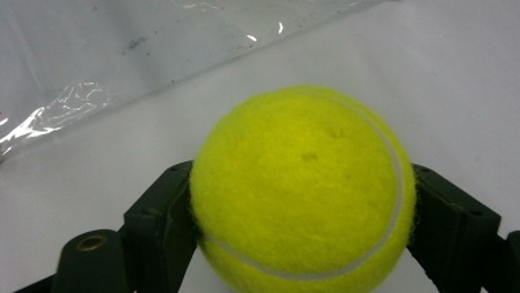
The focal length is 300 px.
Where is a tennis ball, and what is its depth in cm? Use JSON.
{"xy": [302, 191], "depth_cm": 7.1}
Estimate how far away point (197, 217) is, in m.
0.08
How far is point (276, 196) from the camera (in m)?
0.07
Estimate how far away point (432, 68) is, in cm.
16.6
